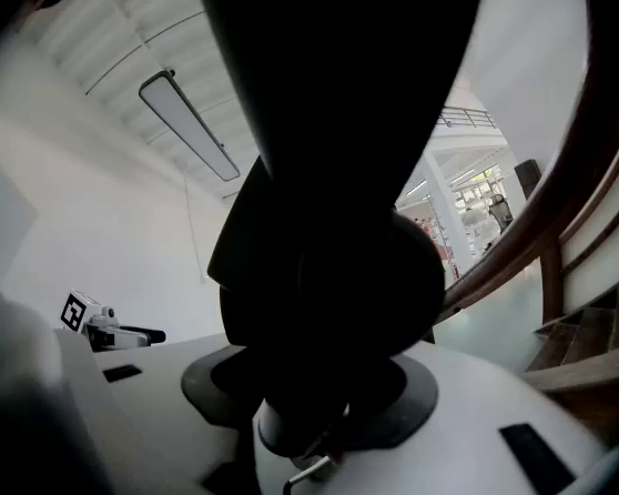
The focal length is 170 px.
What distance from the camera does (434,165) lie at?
2407 mm

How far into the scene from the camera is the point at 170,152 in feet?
4.248

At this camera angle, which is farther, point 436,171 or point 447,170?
point 447,170

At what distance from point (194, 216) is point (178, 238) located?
45.5cm

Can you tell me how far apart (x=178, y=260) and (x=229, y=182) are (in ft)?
4.766

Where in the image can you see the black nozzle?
(336,241)

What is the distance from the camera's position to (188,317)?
3.776ft

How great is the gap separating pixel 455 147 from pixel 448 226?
5.462 feet

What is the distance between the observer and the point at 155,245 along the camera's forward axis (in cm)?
104.3

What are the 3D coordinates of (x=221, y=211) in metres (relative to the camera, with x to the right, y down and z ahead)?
(-1.377, -0.556, 2.424)

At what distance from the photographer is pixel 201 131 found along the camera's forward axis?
92.3cm

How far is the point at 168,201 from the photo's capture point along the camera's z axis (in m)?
1.292

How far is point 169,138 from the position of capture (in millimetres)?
1134

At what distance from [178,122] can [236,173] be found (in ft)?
2.584

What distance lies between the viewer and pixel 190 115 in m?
0.774

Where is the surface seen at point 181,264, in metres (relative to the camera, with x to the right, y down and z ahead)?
(-1.138, 0.159, 1.290)

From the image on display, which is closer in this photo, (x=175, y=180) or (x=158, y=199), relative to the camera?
(x=158, y=199)

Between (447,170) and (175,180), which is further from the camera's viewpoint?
(447,170)
